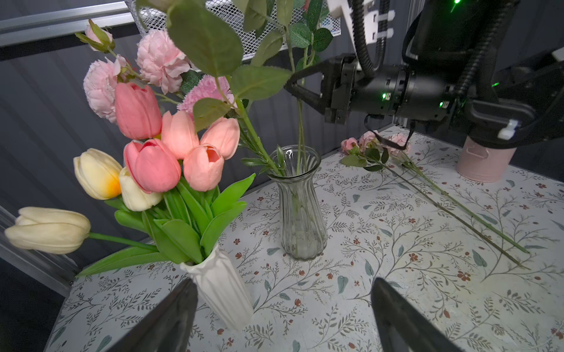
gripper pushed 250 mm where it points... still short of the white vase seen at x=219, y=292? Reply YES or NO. NO.
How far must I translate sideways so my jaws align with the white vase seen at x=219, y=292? About 86 mm to the left, I think.
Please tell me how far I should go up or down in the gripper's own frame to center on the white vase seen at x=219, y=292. The white vase seen at x=219, y=292 is 172 mm down.
